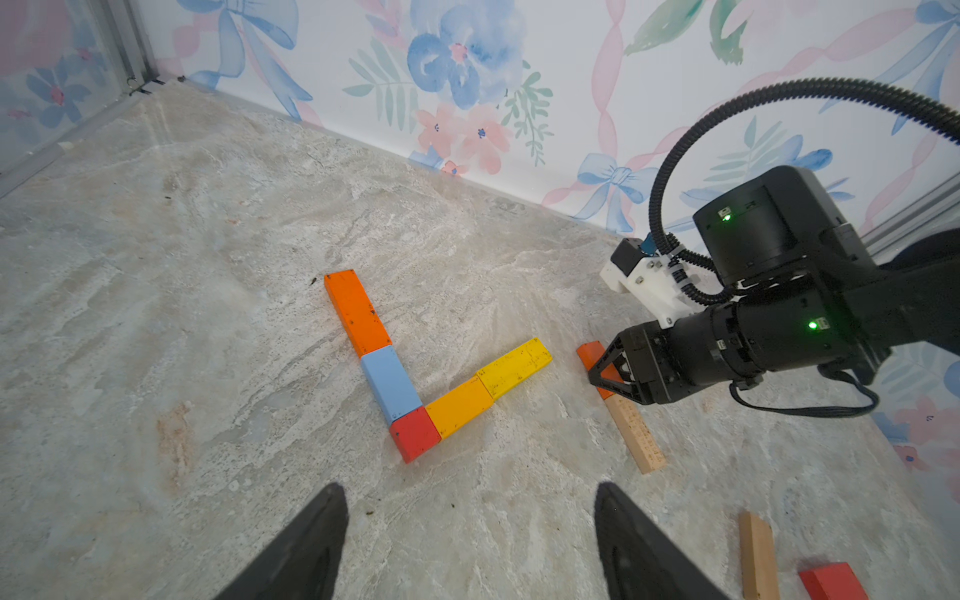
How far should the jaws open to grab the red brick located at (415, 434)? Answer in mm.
32 mm
